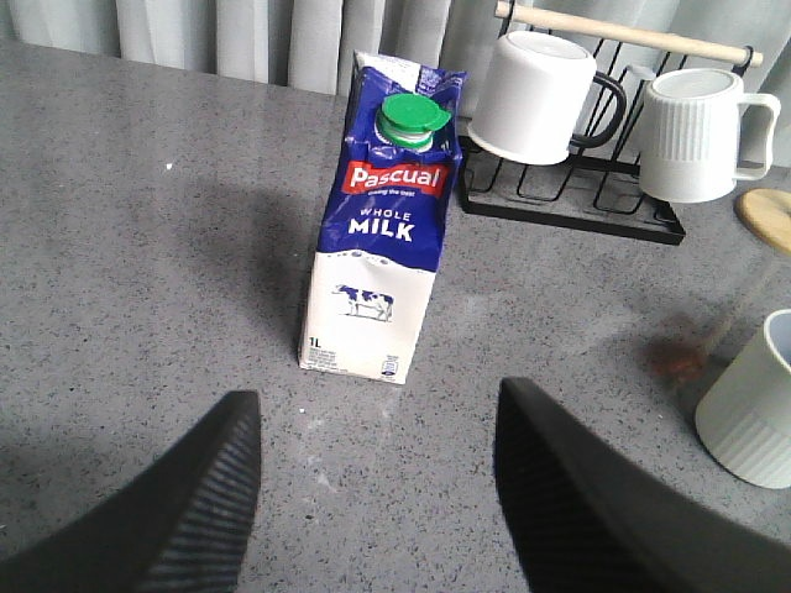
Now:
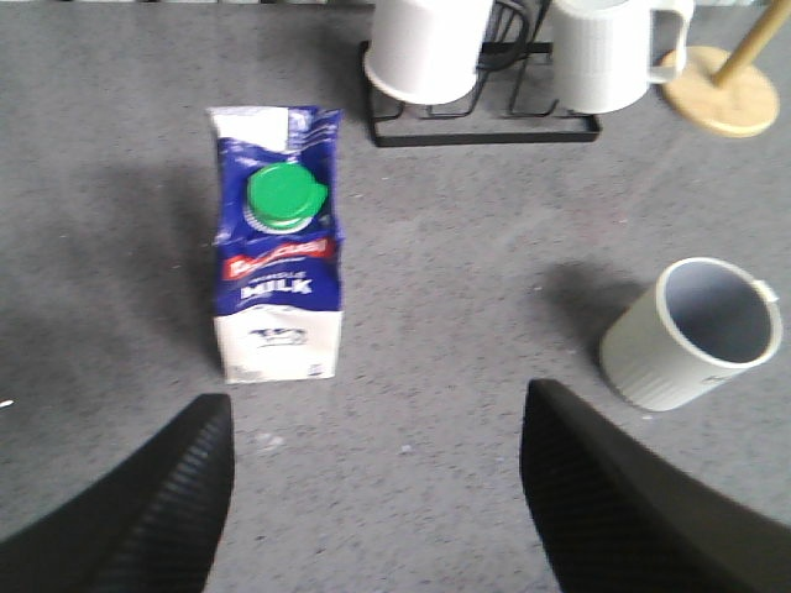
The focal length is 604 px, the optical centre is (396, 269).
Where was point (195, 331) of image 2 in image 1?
[274, 319]
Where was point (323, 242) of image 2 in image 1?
[437, 172]
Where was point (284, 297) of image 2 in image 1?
[384, 245]
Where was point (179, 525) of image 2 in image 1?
on the gripper
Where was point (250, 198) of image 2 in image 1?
[383, 109]
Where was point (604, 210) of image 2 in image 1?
[691, 300]
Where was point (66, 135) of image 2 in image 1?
[192, 157]
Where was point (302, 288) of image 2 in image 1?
[403, 235]
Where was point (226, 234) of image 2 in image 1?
[356, 136]
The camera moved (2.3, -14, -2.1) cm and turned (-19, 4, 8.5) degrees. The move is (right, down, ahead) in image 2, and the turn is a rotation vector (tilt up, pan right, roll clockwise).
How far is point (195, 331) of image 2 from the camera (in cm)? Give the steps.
In image 1: (274, 319)
Lens distortion: small
With the camera's turn undone = (274, 319) rotated by (19, -4, -8.5) degrees = (220, 137)
Disparity in y = 137 - 331 = -194 px
Pixels from centre = 137 - 269 = -132 px
Depth = (focal length · move down - pixels from centre · move ahead) / disparity = (604 · (-14) - (-132) · (-2.1)) / (-194) = (-8456 - 277.2) / (-194) = -8733.2 / (-194) = 45.0 cm
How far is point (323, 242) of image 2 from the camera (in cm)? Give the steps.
In image 1: (437, 172)
Lens distortion: small
With the camera's turn undone = (437, 172) rotated by (19, -4, -8.5) degrees = (364, -55)
Disparity in y = -55 - 242 = -297 px
Pixels from centre = -55 - 269 = -324 px
Depth = (focal length · move down - pixels from centre · move ahead) / disparity = (604 · (-14) - (-324) · (-2.1)) / (-297) = (-8456 - 680.4) / (-297) = -9136.4 / (-297) = 30.8 cm
